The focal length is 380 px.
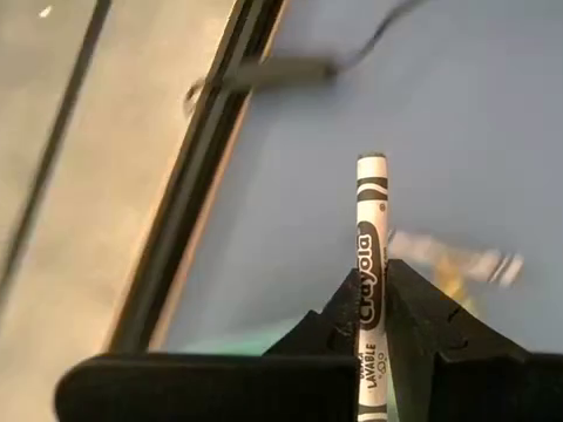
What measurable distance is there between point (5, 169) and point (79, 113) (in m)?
0.387

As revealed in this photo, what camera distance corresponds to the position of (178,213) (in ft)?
0.793

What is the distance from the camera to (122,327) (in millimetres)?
248

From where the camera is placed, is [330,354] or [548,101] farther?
[548,101]

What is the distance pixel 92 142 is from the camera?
1388mm

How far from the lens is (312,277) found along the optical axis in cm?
22.3

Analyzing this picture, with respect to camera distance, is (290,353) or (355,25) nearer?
(290,353)

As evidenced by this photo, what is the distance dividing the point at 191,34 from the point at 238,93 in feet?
3.881

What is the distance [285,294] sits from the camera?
22.8cm

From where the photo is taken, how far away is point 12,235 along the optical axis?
1484 mm

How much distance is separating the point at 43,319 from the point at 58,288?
117 mm

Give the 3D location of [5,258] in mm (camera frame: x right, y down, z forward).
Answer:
(-1001, 174, 1483)

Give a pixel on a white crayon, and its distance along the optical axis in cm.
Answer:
[371, 252], 10.3 cm

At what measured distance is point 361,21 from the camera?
22.9 centimetres

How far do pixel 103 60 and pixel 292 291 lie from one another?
1465 millimetres

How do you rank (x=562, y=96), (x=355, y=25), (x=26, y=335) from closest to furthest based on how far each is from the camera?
(x=562, y=96) < (x=355, y=25) < (x=26, y=335)

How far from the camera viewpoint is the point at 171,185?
245 millimetres

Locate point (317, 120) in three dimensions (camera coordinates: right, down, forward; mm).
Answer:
(22, -56, 233)
